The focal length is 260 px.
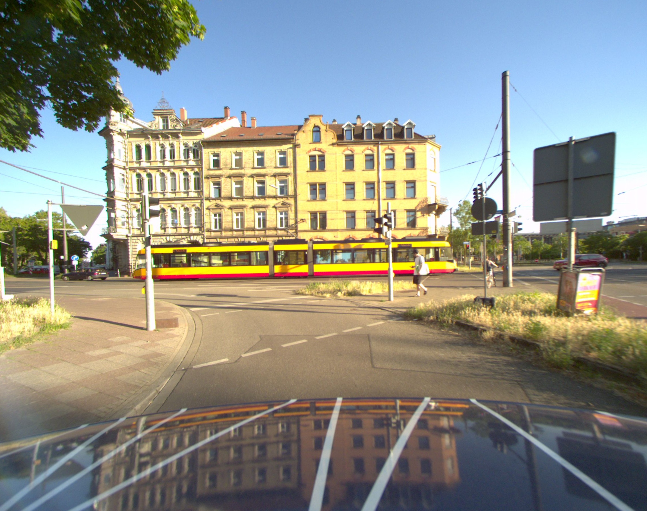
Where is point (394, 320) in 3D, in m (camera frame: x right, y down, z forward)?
(1.91, 1.74, 6.74)

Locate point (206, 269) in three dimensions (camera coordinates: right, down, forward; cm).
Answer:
(-1012, 130, 2342)

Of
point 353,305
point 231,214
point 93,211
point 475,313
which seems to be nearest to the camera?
point 475,313

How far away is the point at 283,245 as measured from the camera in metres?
23.0

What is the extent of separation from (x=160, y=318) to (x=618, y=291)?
16988 mm

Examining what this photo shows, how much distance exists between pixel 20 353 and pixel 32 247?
7956 centimetres

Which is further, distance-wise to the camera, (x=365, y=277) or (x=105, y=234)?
(x=105, y=234)

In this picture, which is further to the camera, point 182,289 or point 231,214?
point 231,214

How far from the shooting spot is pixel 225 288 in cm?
1710

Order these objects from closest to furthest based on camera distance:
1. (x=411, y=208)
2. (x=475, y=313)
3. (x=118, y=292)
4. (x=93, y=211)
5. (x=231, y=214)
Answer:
1. (x=475, y=313)
2. (x=93, y=211)
3. (x=118, y=292)
4. (x=411, y=208)
5. (x=231, y=214)

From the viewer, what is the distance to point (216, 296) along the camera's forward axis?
13.3 m

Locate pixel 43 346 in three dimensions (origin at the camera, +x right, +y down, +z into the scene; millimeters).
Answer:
(-5405, 1773, 5326)

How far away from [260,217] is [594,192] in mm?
29659

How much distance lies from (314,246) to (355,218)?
9.62 m

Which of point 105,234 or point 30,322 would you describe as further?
point 105,234

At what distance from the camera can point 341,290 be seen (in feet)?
38.6

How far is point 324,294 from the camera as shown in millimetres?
11752

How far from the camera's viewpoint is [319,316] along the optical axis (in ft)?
25.5

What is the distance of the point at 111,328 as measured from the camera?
6.88 meters

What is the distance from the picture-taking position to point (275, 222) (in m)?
31.1

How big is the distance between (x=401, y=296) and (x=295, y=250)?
44.1 ft

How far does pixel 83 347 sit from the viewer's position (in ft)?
17.6

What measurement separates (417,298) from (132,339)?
28.3 feet
